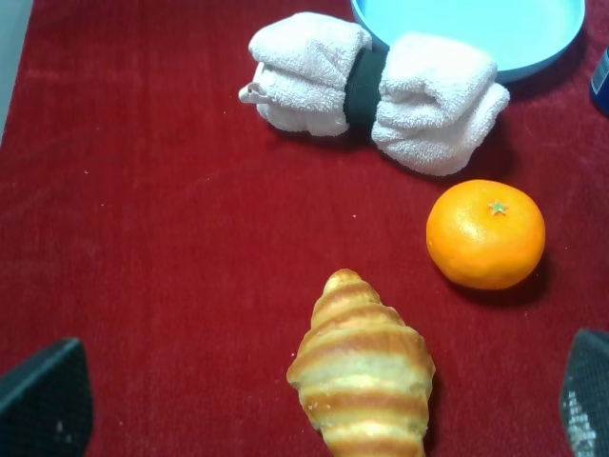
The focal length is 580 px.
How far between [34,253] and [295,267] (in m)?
0.188

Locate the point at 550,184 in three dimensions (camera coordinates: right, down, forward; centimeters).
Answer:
(19.2, -3.3, 45.4)

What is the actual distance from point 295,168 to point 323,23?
0.112 m

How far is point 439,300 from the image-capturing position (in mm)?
401

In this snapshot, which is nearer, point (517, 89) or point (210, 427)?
point (210, 427)

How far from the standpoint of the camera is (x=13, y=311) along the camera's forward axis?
39.6 cm

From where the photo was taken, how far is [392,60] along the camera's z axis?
0.420 meters

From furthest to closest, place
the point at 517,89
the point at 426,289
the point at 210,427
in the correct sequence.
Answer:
the point at 517,89
the point at 426,289
the point at 210,427

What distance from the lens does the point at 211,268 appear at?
414mm

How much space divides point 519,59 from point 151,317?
1.267 ft

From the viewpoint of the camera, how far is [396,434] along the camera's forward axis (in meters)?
0.317

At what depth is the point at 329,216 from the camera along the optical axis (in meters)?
0.437

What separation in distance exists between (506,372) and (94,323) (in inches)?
10.75

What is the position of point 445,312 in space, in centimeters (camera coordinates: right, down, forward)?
(9.7, 5.9, 39.6)

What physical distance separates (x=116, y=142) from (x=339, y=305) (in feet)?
0.788

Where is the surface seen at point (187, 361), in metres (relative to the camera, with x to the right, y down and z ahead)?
(-0.076, 0.088, 0.378)

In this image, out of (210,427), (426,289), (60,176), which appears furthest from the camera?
(60,176)

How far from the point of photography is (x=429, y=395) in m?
0.348

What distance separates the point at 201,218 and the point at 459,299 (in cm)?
19.6

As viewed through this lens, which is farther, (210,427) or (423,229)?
(423,229)

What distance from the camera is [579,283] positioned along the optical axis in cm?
40.8

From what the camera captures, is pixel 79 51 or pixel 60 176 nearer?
pixel 60 176

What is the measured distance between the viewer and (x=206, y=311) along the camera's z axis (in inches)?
15.62
